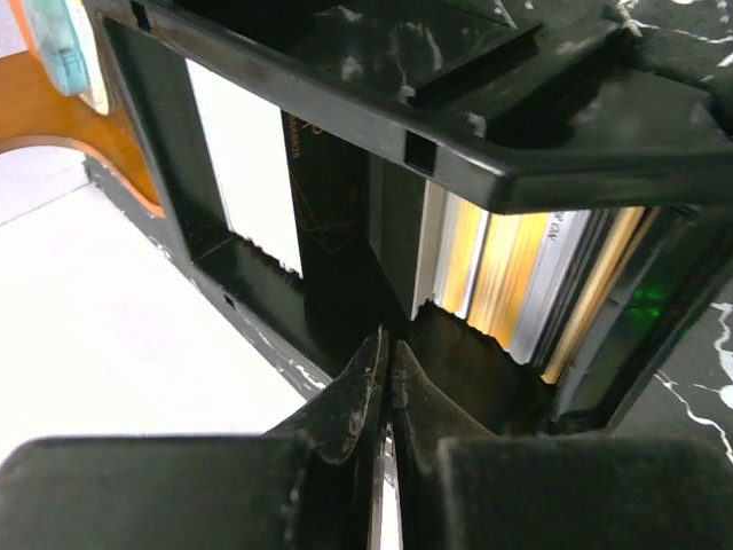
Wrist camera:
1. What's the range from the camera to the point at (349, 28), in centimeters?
15.1
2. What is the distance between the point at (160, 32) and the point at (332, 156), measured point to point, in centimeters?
6.9
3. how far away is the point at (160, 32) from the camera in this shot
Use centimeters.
12.4
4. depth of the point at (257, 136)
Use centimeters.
16.5
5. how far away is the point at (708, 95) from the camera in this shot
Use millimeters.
112
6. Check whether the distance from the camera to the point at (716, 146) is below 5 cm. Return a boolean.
false
